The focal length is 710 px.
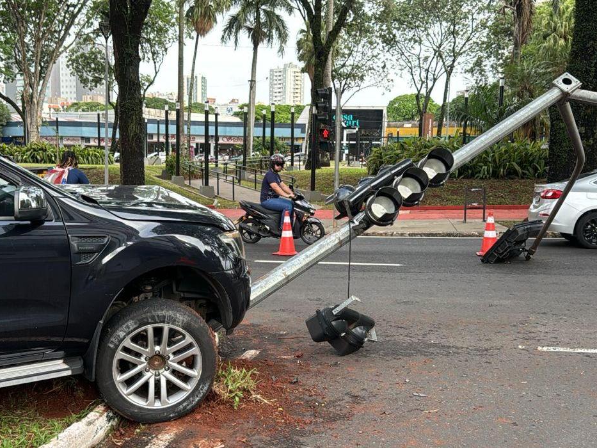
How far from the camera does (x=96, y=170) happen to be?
2734 centimetres

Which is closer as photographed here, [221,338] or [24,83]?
[221,338]

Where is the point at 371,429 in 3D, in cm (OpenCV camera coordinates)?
(45, 127, 442)

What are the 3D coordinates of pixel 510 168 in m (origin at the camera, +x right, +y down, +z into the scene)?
(6.89, -1.80, 23.33)

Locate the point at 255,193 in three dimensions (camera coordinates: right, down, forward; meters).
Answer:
(-1.62, -1.14, 26.58)

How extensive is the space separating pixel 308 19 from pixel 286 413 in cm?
3097

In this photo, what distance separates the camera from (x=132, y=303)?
14.4ft

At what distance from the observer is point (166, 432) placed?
168 inches

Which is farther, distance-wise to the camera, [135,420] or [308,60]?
[308,60]

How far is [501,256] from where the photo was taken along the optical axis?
1075 centimetres

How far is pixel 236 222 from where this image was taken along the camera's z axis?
46.9ft

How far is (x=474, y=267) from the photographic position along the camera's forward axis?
1052cm

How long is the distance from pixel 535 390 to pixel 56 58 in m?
34.8

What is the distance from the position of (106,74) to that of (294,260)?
1590cm

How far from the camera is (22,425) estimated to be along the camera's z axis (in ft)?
13.2

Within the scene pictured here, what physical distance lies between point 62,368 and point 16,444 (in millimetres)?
467

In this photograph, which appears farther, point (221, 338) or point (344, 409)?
point (221, 338)

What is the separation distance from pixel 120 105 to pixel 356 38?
112 feet

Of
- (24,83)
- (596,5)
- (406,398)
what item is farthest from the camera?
(24,83)

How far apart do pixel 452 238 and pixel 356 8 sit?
2546 cm

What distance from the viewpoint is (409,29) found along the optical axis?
43.8m

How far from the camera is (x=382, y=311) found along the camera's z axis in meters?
7.60

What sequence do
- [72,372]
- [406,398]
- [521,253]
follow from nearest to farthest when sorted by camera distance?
[72,372] < [406,398] < [521,253]
